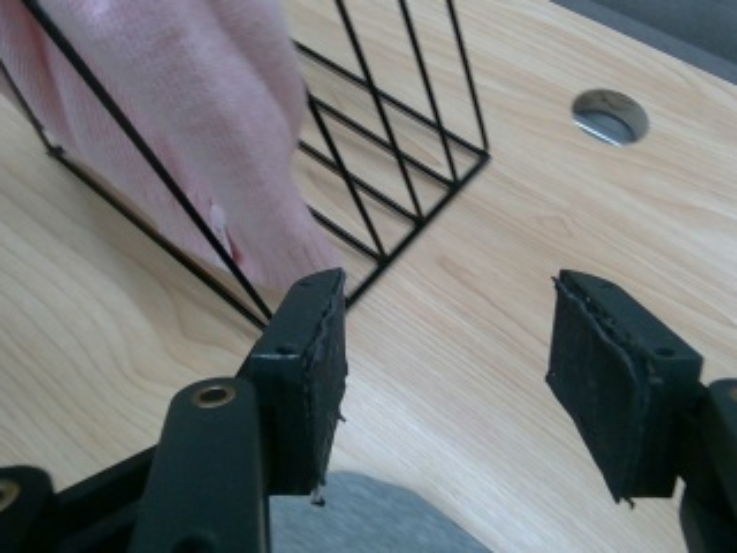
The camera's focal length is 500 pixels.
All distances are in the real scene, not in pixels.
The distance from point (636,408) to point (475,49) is 32.4 cm.
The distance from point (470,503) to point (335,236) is 14.3 cm.
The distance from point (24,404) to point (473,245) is 21.7 cm.
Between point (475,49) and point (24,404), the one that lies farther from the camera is point (475,49).
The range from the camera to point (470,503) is 20.0 cm.
